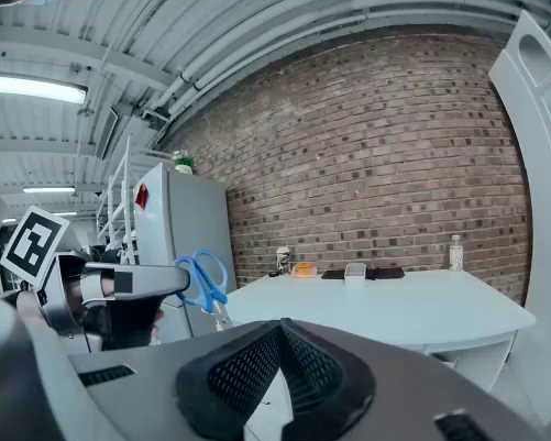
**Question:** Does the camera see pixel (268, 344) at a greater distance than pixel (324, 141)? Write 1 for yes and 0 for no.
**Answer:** 0

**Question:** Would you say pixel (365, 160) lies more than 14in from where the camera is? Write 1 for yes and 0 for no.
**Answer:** 1

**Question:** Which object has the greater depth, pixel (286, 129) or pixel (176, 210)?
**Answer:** pixel (286, 129)

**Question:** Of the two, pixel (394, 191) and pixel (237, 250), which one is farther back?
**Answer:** pixel (237, 250)

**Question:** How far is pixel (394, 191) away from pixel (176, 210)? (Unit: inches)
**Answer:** 49

